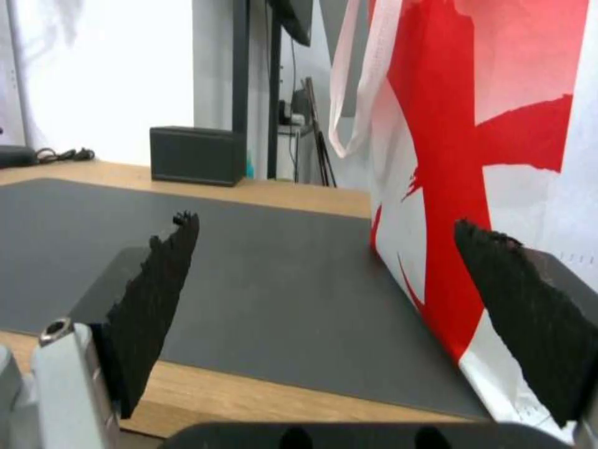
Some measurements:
Prompt: Would you say the spot at pixel (465, 394) or the spot at pixel (52, 213) is farther from the camera? Reply in plain English.
Response: My answer is the spot at pixel (52, 213).

Prompt: Is the spot at pixel (487, 327) farther from the camera than the spot at pixel (423, 373), or is it the other way around? Reply in plain English.
Response: I think the spot at pixel (423, 373).

Prompt: What distance is the spot at pixel (266, 256) from the camera at? I need it in millimetres. Reply in plain English.
Response: Around 445 mm.

Prompt: what depth is the spot at pixel (215, 254) at
I need it in millimetres. Reply in plain English.
Response: Close to 435 mm.

